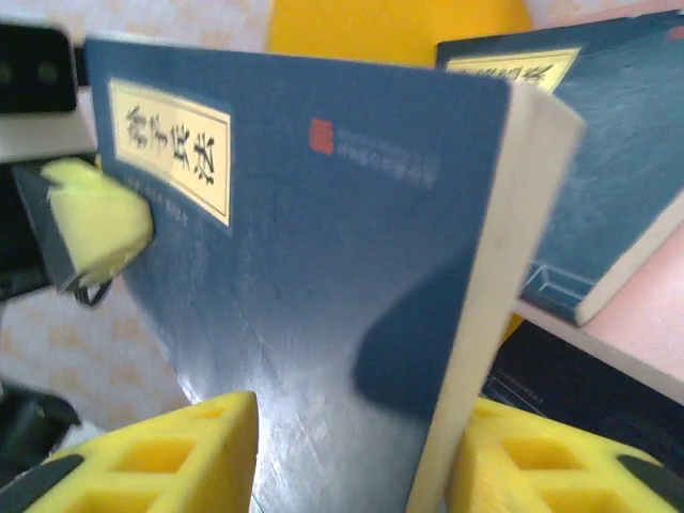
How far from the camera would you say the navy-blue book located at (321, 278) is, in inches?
I'd say 3.4 inches.
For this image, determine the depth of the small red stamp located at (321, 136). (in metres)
Around 0.078 metres.
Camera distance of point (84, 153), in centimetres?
Close to 20.9 centimetres.
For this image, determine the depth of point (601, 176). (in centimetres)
It's about 14.3 centimetres away.
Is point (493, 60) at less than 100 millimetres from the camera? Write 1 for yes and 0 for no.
0
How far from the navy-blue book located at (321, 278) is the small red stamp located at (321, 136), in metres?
Roughly 0.028 metres.
